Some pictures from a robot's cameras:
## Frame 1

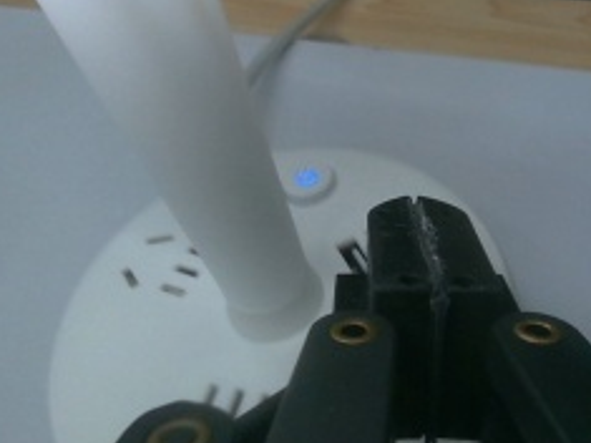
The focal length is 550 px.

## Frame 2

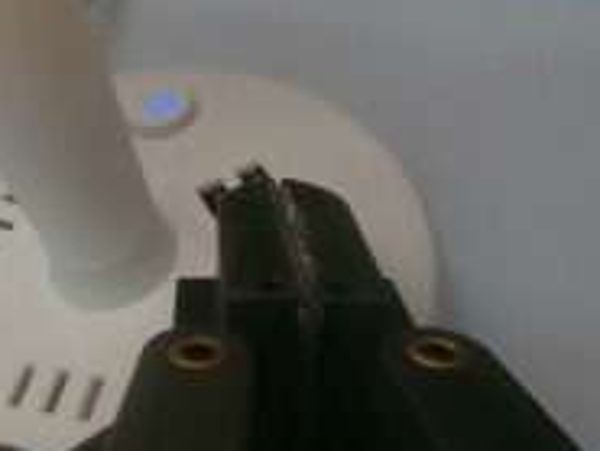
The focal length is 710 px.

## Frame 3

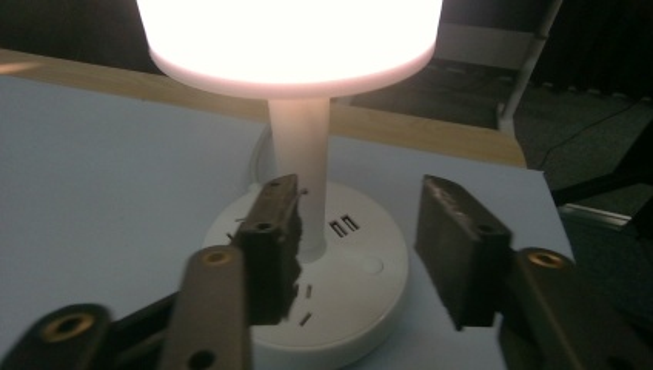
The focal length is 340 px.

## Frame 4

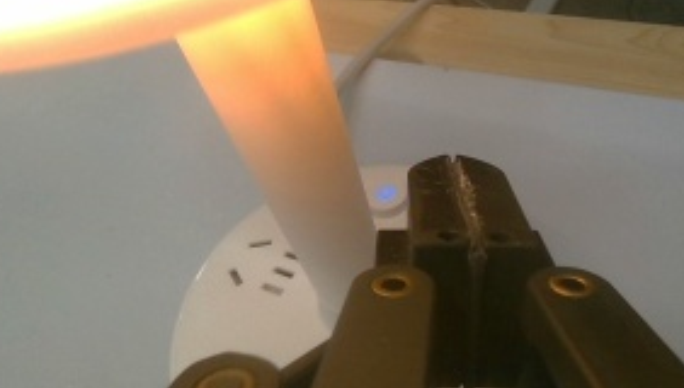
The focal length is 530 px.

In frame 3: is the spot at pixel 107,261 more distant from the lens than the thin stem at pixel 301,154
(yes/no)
yes
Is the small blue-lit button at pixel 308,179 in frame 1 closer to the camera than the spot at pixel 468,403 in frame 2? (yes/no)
no
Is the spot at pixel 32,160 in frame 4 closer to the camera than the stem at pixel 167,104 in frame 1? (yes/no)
no
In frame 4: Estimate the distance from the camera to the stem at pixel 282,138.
9.8 centimetres
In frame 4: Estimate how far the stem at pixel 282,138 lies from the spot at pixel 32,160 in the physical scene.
25.3 centimetres
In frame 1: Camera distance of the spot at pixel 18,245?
21.8 centimetres
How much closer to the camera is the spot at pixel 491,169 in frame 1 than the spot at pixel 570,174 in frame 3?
111.5 centimetres
